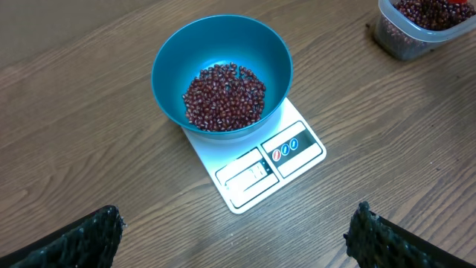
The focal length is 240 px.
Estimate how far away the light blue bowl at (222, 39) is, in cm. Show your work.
Physical span ≈ 16.2 cm
Edge pixels: (175, 32), (268, 116)
Span in the image = sqrt((268 - 175)^2 + (116 - 32)^2) = 125 px
Depth = focal length * physical span / span in the image = 240 * 16.2 / 125 = 31.1 cm
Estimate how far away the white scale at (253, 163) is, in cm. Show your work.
Physical span ≈ 15.1 cm
Edge pixels: (209, 173), (302, 117)
Span in the image = sqrt((302 - 209)^2 + (173 - 117)^2) = 109 px
Depth = focal length * physical span / span in the image = 240 * 15.1 / 109 = 33.2 cm
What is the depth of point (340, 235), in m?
0.303
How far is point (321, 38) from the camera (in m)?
0.421
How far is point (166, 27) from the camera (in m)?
0.455
